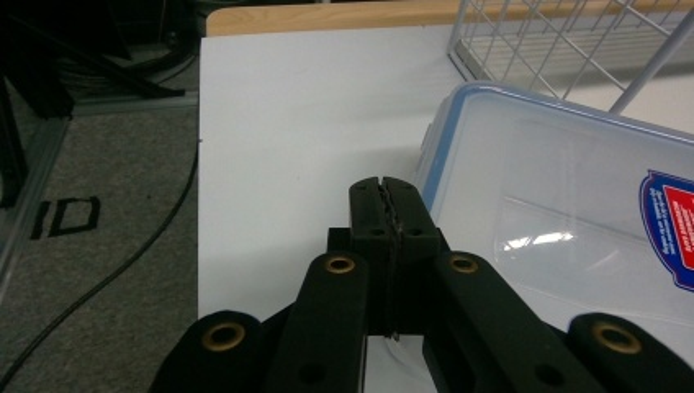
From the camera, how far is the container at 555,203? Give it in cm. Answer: 12.7 cm
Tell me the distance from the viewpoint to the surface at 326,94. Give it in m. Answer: 0.261 m
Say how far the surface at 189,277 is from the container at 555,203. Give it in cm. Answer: 84.0 cm
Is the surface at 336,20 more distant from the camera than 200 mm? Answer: Yes
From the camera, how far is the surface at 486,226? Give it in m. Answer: 0.122 m
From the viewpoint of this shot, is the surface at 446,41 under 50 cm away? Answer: Yes
